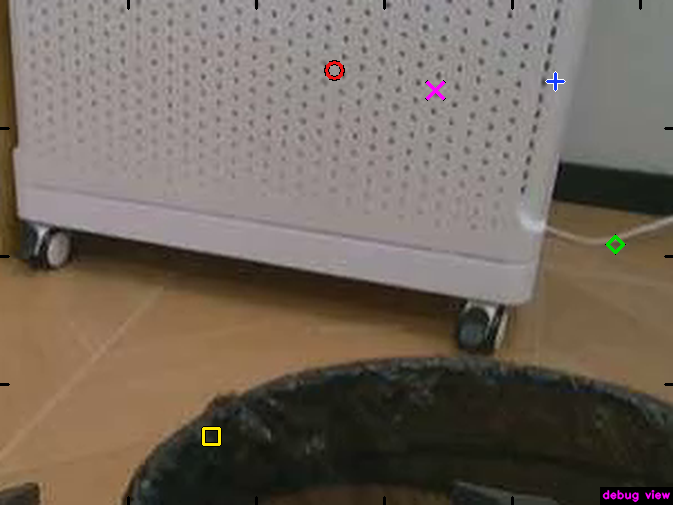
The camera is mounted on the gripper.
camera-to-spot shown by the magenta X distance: 816 millimetres
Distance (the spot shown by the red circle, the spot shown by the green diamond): 537 millimetres
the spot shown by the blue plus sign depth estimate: 797 millimetres
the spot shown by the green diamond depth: 1197 millimetres
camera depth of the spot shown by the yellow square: 301 millimetres
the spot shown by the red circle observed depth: 828 millimetres
